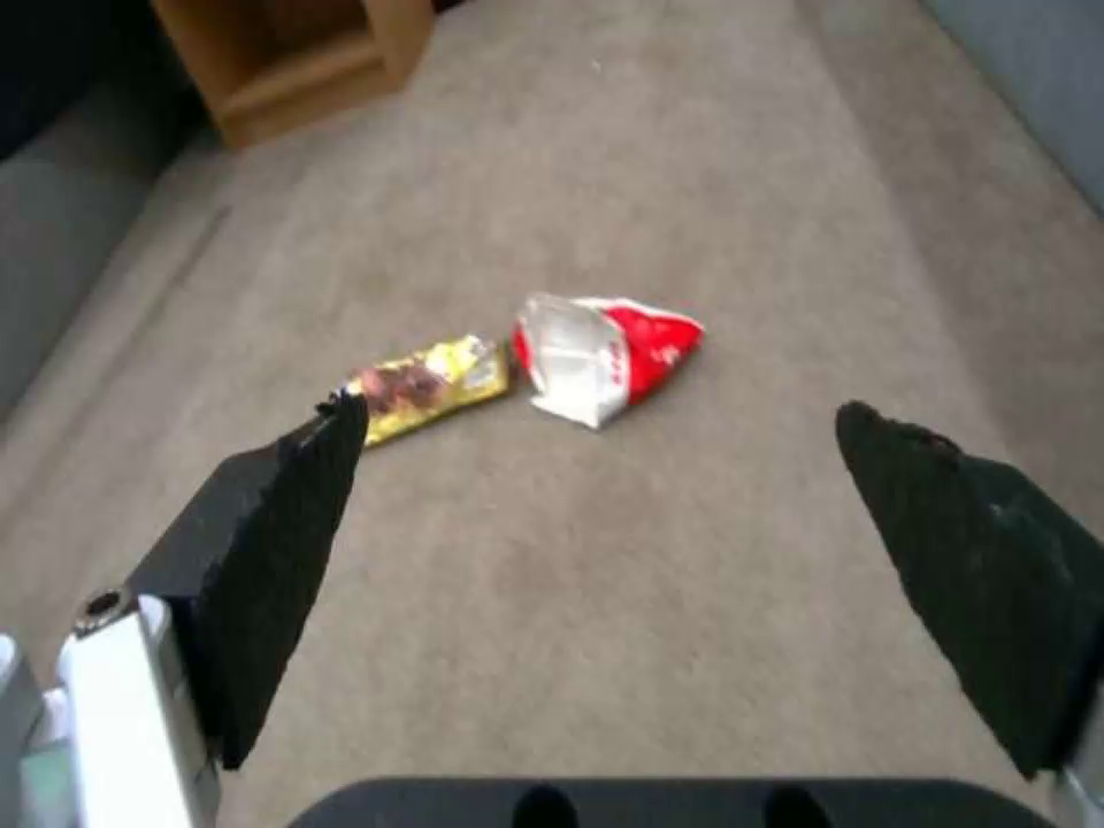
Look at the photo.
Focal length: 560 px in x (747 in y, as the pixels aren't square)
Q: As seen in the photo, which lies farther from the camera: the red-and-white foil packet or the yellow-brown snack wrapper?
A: The yellow-brown snack wrapper
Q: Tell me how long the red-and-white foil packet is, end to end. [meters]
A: ~0.136 m
